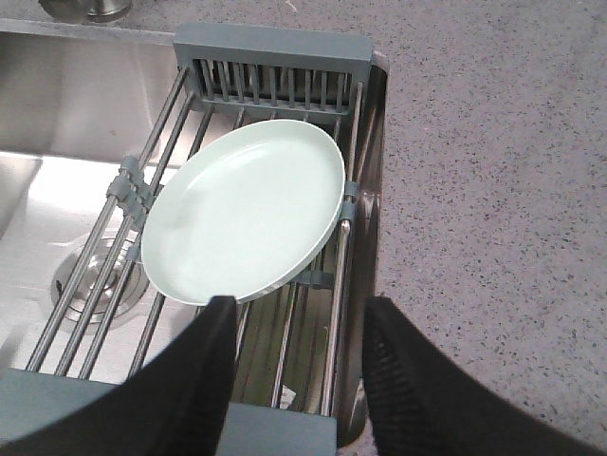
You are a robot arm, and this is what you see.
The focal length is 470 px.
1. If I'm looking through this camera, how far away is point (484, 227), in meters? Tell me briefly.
Measured from the camera, point (484, 227) is 0.329 m away.
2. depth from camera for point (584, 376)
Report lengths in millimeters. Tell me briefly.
The distance between the lens and point (584, 376) is 268 mm.
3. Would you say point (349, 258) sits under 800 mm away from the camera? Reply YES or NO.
YES.
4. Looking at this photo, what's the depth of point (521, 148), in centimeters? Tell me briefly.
Point (521, 148) has a depth from the camera of 37.3 cm.
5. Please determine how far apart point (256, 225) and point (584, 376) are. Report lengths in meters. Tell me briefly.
From point (256, 225) to point (584, 376) it is 0.242 m.
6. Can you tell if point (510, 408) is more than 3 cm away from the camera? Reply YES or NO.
YES.
